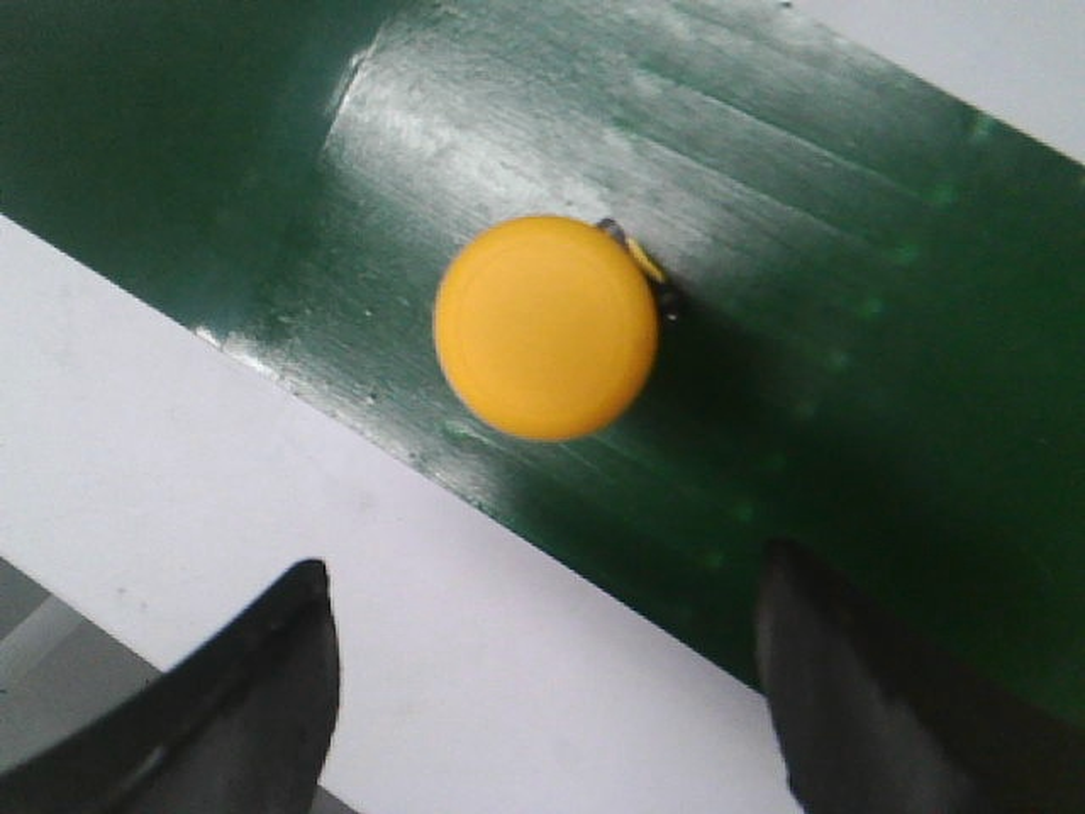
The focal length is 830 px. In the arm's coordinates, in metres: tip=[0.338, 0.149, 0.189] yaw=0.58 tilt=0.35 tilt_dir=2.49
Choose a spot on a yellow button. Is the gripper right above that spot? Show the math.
Yellow button: at (545, 317)
Going straight down, the gripper lands at: (603, 497)
Offset right in the image: about -0.004 m
Offset up in the image: about 0.043 m
Image right, in the arm's axes = (cos(yaw), sin(yaw)) = (cos(0.58), sin(0.58)) = (0.836, 0.548)
Image up, in the arm's axes = (-sin(yaw), cos(yaw)) = (-0.548, 0.836)
Move = offset right * image right + offset up * image up = -0.004 * (0.836, 0.548) + 0.043 * (-0.548, 0.836) = (-0.027, 0.034) m
Target = tip + move = (0.338, 0.149) + (-0.027, 0.034) = (0.311, 0.183) m
Length of the move = sqrt((-0.027)^2 + 0.034^2) = 0.043 m
Lined up (within 0.02 m)? 0.043 >= 0.02, so no
